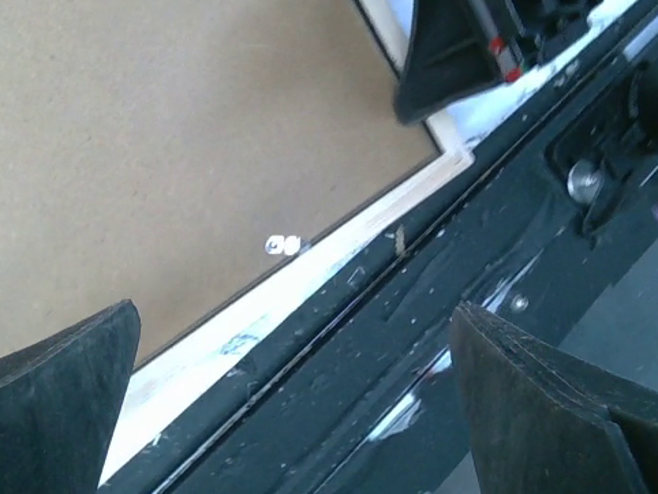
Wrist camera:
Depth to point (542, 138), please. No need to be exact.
37 cm
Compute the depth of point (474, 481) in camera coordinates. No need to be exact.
35 cm
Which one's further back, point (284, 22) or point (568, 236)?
point (568, 236)
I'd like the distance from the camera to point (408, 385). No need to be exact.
33 cm
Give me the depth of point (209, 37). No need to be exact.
28 cm
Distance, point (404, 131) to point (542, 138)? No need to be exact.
12 cm
